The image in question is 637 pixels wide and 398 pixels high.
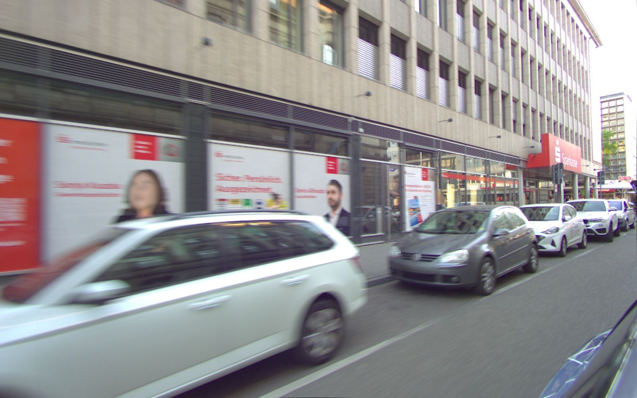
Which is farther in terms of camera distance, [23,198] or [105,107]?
[105,107]

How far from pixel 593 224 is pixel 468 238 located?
33.5 ft

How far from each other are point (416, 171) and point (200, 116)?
845 centimetres

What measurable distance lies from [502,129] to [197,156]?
17076 mm

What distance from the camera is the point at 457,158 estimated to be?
16179 mm

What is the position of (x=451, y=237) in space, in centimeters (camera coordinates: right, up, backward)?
(239, -71, -573)

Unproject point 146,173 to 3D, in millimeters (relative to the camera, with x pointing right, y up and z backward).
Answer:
(-3320, 405, -6503)

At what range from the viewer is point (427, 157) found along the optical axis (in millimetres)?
13960

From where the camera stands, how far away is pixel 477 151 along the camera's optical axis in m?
16.2

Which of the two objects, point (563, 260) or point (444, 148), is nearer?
point (563, 260)

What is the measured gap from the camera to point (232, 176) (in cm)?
775

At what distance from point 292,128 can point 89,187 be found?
17.9 feet

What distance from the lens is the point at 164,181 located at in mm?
6778

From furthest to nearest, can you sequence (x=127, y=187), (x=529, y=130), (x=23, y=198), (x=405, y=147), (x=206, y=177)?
(x=529, y=130) → (x=405, y=147) → (x=206, y=177) → (x=127, y=187) → (x=23, y=198)

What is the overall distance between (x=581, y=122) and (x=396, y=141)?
2848cm

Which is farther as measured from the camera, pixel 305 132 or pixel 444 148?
pixel 444 148

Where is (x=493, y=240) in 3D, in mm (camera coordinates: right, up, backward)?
(3107, -762, -5704)

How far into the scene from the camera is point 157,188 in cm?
665

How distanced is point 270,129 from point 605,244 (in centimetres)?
1169

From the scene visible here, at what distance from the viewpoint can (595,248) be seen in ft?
33.3

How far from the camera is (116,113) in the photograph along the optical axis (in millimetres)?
7277

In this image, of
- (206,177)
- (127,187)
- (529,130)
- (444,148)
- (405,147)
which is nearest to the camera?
(127,187)

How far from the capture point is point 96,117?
838 centimetres
